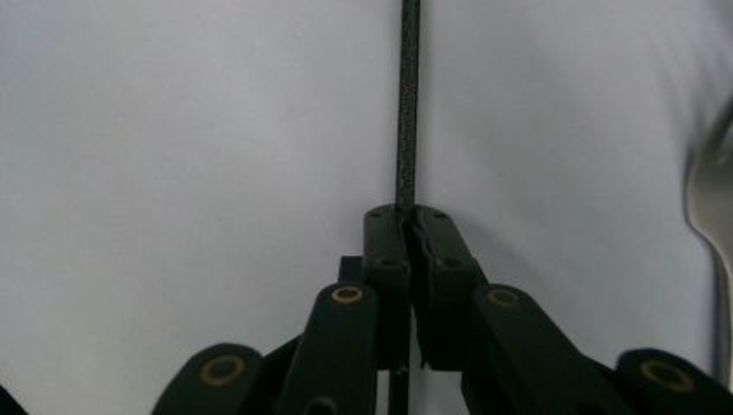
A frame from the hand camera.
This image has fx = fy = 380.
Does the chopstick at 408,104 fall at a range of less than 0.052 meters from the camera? no
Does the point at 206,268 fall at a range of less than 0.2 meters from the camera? yes
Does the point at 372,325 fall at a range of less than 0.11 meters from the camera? yes
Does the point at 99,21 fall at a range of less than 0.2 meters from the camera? yes
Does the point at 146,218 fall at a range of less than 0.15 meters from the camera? yes
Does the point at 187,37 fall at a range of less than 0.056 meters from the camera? no
